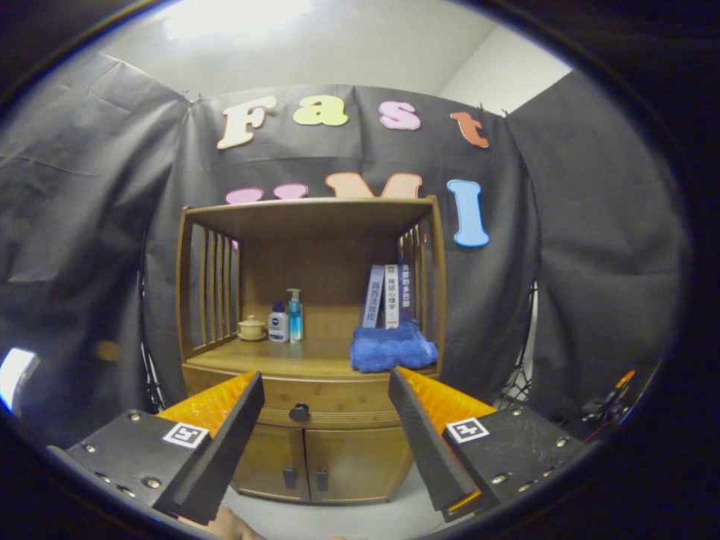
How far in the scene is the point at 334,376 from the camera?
1.400 ft

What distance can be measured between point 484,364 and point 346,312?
2.183ft

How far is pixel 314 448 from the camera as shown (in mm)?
394

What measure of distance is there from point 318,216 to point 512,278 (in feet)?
2.75

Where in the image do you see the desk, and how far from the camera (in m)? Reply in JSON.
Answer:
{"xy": [292, 358], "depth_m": 0.528}

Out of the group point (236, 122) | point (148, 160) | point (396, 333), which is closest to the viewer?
point (396, 333)

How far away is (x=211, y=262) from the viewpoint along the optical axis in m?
0.58

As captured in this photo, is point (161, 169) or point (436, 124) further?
point (436, 124)

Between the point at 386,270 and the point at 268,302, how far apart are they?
0.42 metres

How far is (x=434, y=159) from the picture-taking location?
3.015 feet

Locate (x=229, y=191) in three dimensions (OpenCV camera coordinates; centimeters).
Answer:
(-48.8, -35.5, 80.5)

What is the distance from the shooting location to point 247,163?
817 mm

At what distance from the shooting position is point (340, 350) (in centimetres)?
61.4

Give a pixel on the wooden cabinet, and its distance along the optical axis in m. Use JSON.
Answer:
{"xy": [310, 451], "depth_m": 0.394}

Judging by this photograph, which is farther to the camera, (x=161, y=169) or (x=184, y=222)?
(x=161, y=169)

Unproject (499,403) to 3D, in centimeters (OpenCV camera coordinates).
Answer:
(76.7, 77.4, 94.9)

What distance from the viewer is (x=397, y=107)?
93.1 cm

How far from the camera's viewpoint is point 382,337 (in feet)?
1.72

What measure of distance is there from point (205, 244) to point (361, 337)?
0.48 meters
